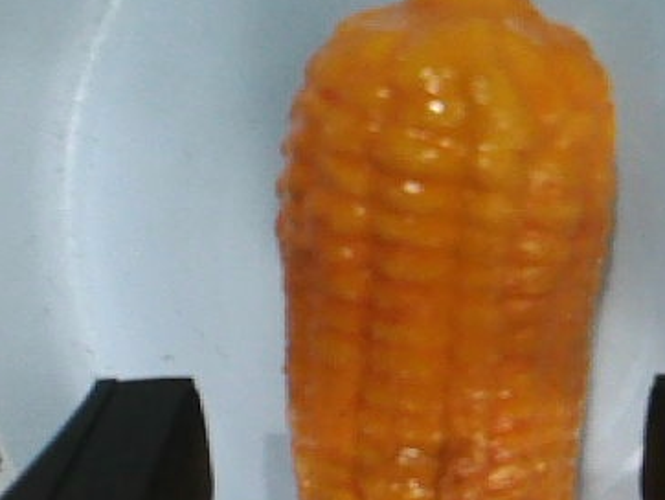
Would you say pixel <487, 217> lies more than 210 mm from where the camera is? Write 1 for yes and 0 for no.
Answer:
0
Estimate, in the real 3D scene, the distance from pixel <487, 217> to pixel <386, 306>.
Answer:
18 mm
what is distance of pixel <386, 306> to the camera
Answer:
120 mm
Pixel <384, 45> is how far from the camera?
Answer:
115 mm
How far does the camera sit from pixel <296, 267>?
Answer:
128 mm
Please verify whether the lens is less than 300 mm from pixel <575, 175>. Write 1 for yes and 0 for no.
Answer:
1
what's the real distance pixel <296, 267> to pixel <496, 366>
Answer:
31 mm
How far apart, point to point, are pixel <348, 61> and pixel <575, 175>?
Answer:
33 mm
